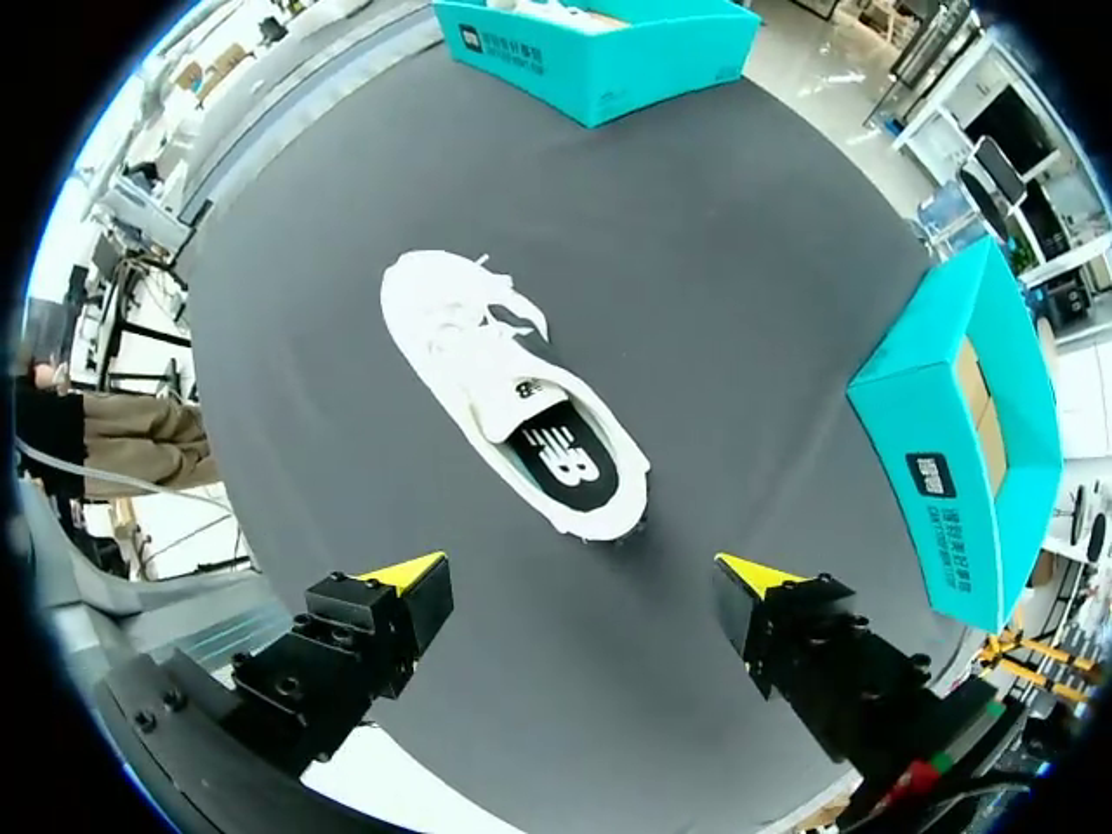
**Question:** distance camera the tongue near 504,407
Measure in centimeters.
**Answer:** Approximately 21.1 cm

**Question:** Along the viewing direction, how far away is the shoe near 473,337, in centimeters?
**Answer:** Approximately 22.9 cm

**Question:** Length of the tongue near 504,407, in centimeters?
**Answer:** Approximately 4.7 cm

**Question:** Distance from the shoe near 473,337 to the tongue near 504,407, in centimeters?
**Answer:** Approximately 5.7 cm

